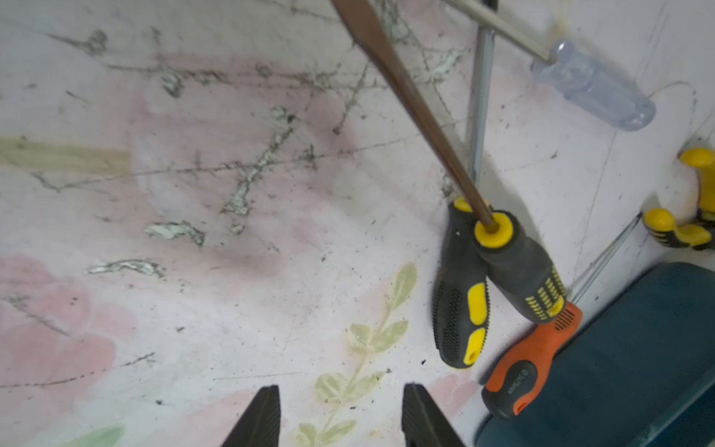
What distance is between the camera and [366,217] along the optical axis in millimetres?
131

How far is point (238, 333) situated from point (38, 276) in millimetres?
67

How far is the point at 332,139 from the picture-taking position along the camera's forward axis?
112mm

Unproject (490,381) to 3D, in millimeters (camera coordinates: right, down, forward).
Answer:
(88, 99, 211)

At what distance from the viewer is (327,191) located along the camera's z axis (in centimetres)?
11.9

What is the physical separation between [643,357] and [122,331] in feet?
0.963

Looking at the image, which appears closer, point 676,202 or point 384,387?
point 384,387

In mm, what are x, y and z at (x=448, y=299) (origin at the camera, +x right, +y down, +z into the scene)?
(42, 34, 148)

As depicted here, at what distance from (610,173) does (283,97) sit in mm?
187

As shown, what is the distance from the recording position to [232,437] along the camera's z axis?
7.0 cm

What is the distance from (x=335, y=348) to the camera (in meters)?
0.153

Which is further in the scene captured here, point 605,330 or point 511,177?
point 605,330

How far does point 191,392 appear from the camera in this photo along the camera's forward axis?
5.10 inches

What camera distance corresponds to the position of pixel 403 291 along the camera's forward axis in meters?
0.156

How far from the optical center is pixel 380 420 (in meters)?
0.192

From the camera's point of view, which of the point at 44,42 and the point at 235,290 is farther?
the point at 235,290

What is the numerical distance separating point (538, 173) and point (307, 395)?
158 mm
